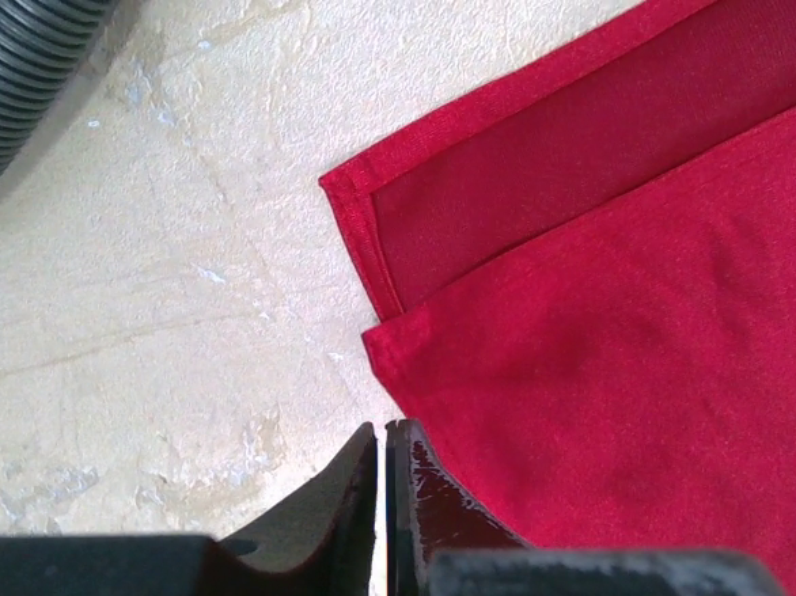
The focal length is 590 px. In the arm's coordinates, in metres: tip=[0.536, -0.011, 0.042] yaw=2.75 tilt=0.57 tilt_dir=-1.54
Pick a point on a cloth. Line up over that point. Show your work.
Cloth: pixel (666, 236)
Where the gripper would land: (412, 397)
Offset right in the picture ≈ 0.062 m
Offset up in the picture ≈ 0.048 m
Picture right, in the arm's axes = (cos(yaw), sin(yaw)) = (cos(2.75), sin(2.75)) = (-0.924, 0.382)
Picture up, in the arm's axes = (-sin(yaw), cos(yaw)) = (-0.382, -0.924)
Move = offset right * picture right + offset up * picture up = 0.062 * (-0.924, 0.382) + 0.048 * (-0.382, -0.924) = (-0.076, -0.021) m
New position = tip + move = (0.536, -0.011) + (-0.076, -0.021) = (0.460, -0.032) m
Length of the move = sqrt((-0.076)^2 + (-0.021)^2) = 0.079 m
Lined up before the move (within 0.02 m)? 0.079 >= 0.02, so no
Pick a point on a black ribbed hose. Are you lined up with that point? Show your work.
Black ribbed hose: pixel (11, 46)
Where the gripper would land: (412, 397)
Offset right in the picture ≈ -0.088 m
Offset up in the picture ≈ 0.090 m
Picture right, in the arm's axes = (cos(yaw), sin(yaw)) = (cos(2.75), sin(2.75)) = (-0.924, 0.382)
Picture up, in the arm's axes = (-sin(yaw), cos(yaw)) = (-0.382, -0.924)
Move = offset right * picture right + offset up * picture up = -0.088 * (-0.924, 0.382) + 0.090 * (-0.382, -0.924) = (0.047, -0.117) m
New position = tip + move = (0.536, -0.011) + (0.047, -0.117) = (0.583, -0.128) m
Length of the move = sqrt(0.047^2 + (-0.117)^2) = 0.126 m
Lined up (within 0.02 m)? 0.126 >= 0.02, so no
